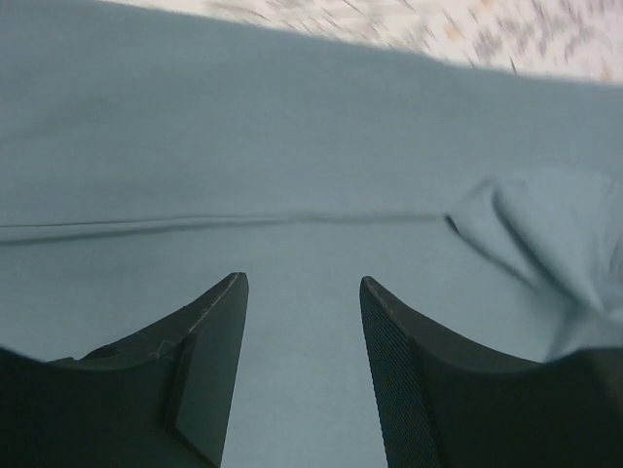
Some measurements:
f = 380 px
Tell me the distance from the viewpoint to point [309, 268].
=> 26.6 cm
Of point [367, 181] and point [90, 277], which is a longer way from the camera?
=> Point [367, 181]
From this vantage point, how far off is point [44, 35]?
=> 19.5 cm
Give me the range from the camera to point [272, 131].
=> 24.2 cm
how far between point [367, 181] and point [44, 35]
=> 20.4 cm
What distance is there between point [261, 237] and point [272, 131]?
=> 6.8 cm
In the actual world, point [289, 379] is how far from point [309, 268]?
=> 8.2 cm
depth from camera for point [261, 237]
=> 25.1 cm
